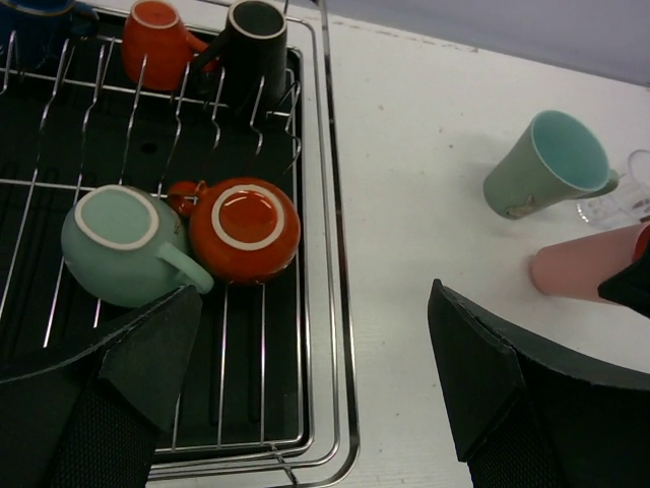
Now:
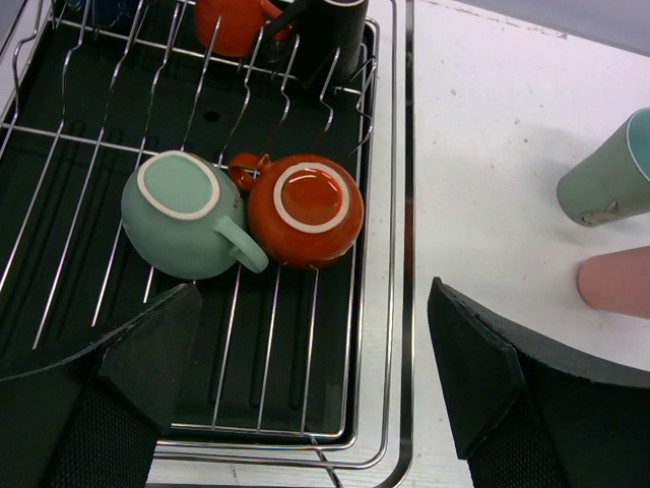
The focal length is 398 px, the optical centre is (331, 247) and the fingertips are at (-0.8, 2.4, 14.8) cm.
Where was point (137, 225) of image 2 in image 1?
[79, 260]
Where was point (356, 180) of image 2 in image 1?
[293, 197]
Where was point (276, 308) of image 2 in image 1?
[227, 325]
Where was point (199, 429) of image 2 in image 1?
[159, 453]
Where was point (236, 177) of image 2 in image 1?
[176, 205]
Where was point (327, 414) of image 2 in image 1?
[286, 421]
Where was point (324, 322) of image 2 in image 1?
[274, 334]
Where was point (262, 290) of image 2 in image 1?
[212, 311]
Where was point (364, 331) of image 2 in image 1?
[311, 338]
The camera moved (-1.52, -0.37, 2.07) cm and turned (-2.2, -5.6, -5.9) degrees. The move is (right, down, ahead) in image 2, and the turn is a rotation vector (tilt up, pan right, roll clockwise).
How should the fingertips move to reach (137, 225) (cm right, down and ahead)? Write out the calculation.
In image 1: (79, 260)
Lens distortion: small
Corrected for the turn = (79, 260) rotated by (2.2, 5.6, 5.9) degrees = (131, 222)
Shift in x = 131 - 137 = -6 px, too small to triangulate
Depth by eye ≈ 25.0 cm
Right of the camera = (x - centre x) * depth / focal length = (137 - 331) * 25.0 / 398 = -12.2 cm
Down from the camera = (y - centre y) * depth / focal length = (225 - 247) * 25.0 / 398 = -1.4 cm
From the fingertips = (right, down, depth) - fingertips = (-12.2, -1.4, 25.0) - (-0.8, 2.4, 14.8) = (-11.4, -3.8, 10.2) cm
Between the fingers? no
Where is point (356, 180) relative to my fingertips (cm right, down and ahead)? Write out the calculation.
In image 1: (293, 197)
Lens distortion: small
Corrected for the turn = (293, 197) rotated by (2.2, 5.6, 5.9) degrees = (338, 180)
Shift in x = 338 - 356 = -18 px
Pixels from centre = 338 - 331 = 7 px
Depth = (focal length * move right - pixels from centre * move ahead) / shift = (398 * (-1.52) - 7 * 2.07) / (-18) = (-604.96 - 14.49) / (-18) = -619.45 / (-18) = 34.4 cm
Right of the camera = (x - centre x) * depth / focal length = (356 - 331) * 34.4 / 398 = 2.2 cm
Down from the camera = (y - centre y) * depth / focal length = (180 - 247) * 34.4 / 398 = -5.8 cm
From the fingertips = (right, down, depth) - fingertips = (2.2, -5.8, 34.4) - (-0.8, 2.4, 14.8) = (3.0, -8.2, 19.6) cm
Between the fingers? no
